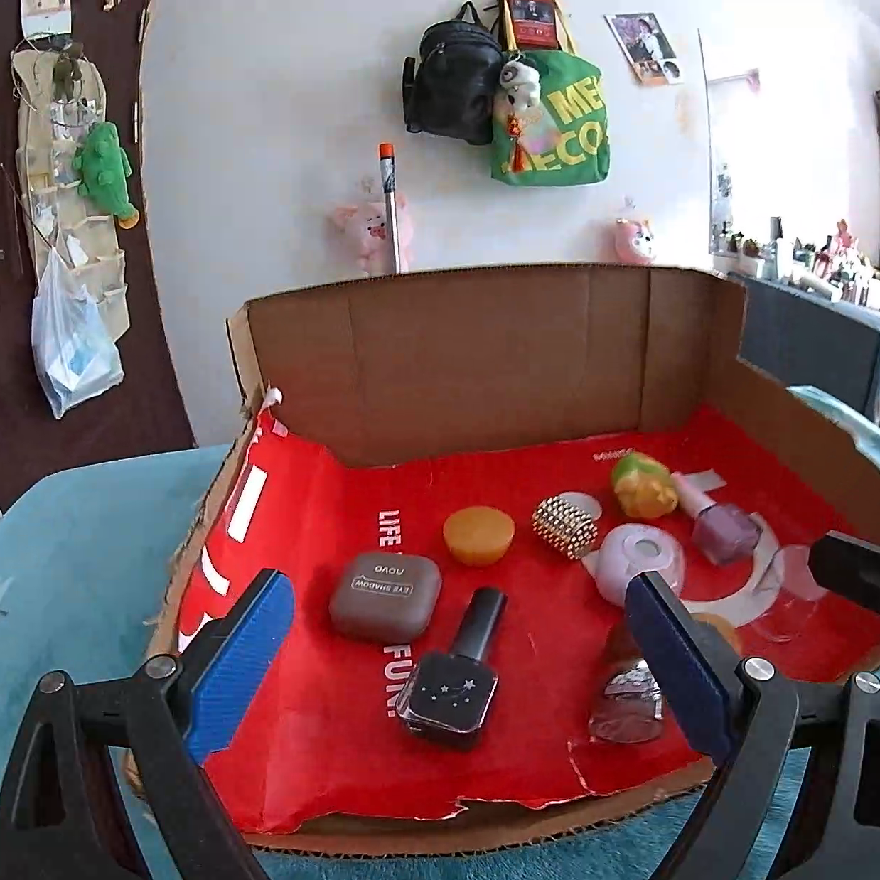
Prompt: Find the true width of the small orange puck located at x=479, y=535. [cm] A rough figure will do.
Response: ~4 cm

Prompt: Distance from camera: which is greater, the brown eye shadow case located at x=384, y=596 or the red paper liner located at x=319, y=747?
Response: the brown eye shadow case

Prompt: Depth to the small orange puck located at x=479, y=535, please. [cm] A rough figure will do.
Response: ~23 cm

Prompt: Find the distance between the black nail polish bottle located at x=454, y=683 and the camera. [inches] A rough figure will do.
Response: ~6 in

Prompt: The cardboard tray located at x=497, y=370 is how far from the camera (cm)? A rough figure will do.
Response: ~30 cm

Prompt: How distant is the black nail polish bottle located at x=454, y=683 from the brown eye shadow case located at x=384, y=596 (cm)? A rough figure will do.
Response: ~6 cm

